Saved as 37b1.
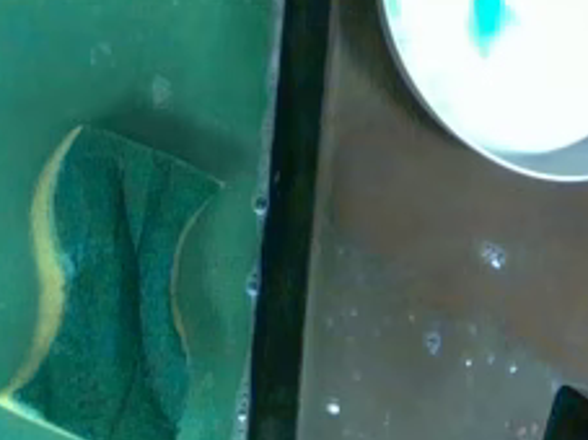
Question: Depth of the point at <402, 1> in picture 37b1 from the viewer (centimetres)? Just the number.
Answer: 42.1

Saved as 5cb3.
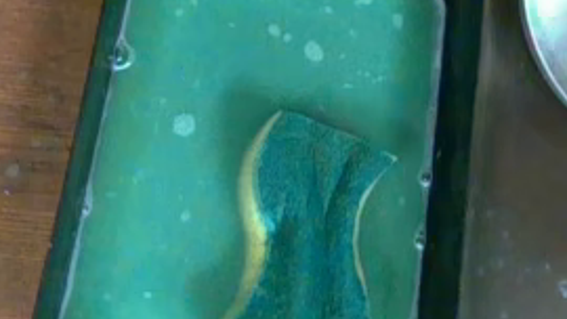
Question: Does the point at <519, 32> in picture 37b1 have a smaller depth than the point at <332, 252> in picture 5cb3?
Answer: no

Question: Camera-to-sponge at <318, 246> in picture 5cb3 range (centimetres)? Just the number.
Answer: 32.6

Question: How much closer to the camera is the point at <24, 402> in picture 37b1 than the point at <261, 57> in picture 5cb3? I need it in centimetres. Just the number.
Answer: 5.4

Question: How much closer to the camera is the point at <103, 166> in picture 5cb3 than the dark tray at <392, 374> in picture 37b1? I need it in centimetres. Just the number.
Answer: 5.7

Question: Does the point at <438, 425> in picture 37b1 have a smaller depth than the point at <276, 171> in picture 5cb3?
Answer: no

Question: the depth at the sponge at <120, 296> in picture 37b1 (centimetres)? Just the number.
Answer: 32.4

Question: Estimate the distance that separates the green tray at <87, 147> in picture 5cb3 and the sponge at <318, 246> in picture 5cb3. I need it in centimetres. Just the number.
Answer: 12.0

